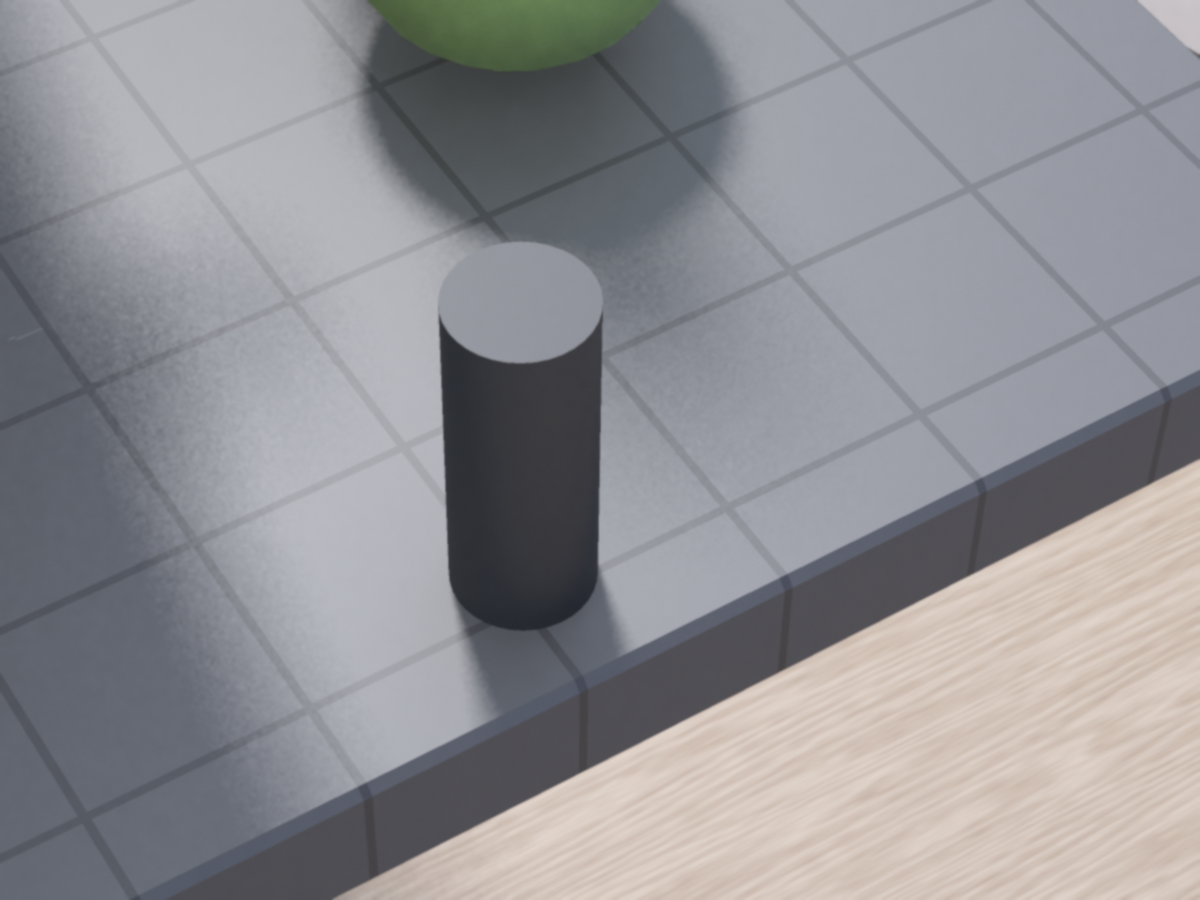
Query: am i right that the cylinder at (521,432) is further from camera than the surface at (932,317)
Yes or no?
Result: No
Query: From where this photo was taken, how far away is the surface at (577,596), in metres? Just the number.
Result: 0.602
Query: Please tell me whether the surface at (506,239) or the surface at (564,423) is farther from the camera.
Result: surface at (506,239)
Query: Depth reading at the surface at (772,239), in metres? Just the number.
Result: 0.668
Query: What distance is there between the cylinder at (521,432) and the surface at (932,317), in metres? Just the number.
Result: 0.127
